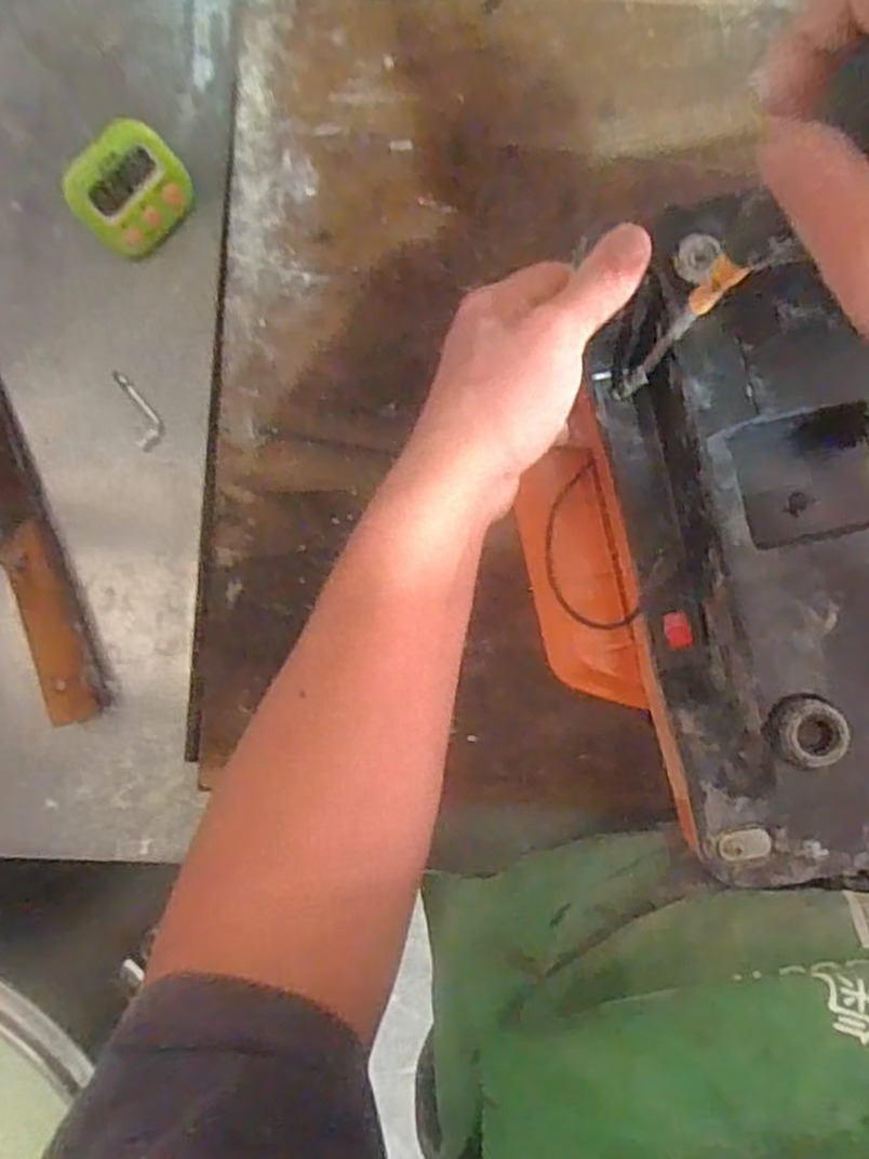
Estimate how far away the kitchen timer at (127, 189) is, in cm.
46.0
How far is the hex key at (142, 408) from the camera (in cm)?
48.4
